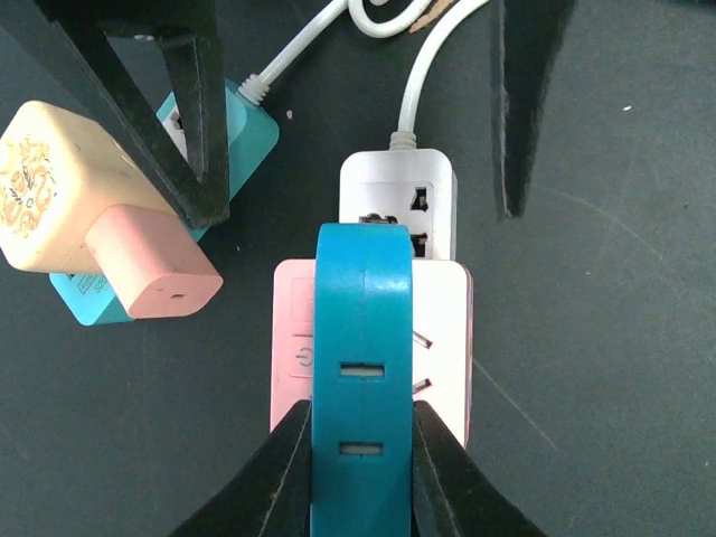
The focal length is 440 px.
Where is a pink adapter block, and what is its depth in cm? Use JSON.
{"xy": [160, 274], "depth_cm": 17.2}
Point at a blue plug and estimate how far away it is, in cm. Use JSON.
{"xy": [87, 295], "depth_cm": 24.8}
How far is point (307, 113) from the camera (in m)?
0.236
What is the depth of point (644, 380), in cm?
18.4
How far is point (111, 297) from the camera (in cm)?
24.3
